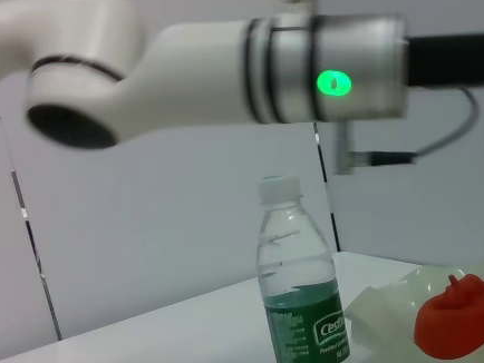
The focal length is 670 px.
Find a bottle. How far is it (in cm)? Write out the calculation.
Position in the image: (294, 262)
Endpoints: (262, 297), (336, 282)
Apparent size = √((336 − 262)² + (297 − 282)²) = 76 px
Actual size ≈ 5.8 cm
Depth = focal length × actual size / apparent size = 670 × 5.8 / 76 = 51.1 cm
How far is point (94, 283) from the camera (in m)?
0.88
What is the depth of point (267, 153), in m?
0.96
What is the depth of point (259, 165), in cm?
96.0
